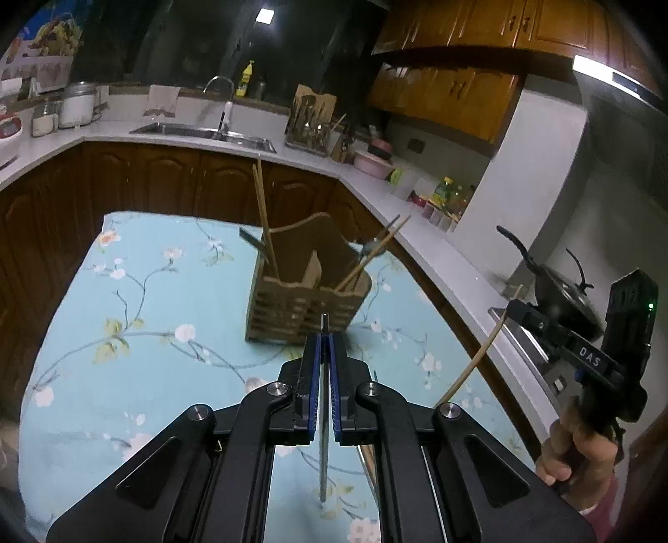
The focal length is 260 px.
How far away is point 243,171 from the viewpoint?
116.3 centimetres

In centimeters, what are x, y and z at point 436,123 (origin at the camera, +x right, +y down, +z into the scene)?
(57.3, -75.3, 103.0)

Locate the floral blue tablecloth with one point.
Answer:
(146, 293)

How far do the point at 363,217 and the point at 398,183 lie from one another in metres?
0.41

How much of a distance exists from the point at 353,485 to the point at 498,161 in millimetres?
1097

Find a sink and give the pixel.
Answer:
[205,134]

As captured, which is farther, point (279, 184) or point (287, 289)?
point (279, 184)

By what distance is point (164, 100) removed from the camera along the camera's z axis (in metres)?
1.15

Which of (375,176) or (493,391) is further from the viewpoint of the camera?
(375,176)

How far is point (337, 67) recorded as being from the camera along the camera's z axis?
1452mm

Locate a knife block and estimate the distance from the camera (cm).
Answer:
(311, 113), 137.0 cm

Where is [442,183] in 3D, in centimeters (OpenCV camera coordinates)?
(66.4, -49.7, 123.9)

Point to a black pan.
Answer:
(560,293)

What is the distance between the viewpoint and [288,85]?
1.46 metres

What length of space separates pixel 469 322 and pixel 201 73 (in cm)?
202.3

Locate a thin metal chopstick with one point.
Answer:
[324, 451]

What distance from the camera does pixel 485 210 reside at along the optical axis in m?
0.84

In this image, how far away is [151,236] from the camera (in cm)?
44.7

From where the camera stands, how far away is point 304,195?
4.395 ft

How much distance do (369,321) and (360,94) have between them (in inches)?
73.55

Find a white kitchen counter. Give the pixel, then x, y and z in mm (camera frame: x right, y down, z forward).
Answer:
[418,247], at (310, -87, 785)

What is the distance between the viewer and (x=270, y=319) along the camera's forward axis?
33.6 centimetres

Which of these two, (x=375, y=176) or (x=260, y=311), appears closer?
(x=260, y=311)
